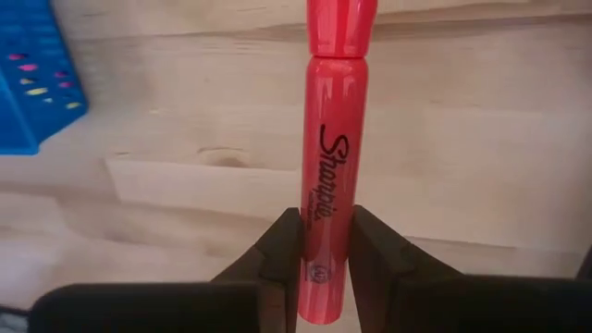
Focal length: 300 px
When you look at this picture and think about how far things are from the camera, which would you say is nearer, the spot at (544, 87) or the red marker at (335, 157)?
The red marker at (335, 157).
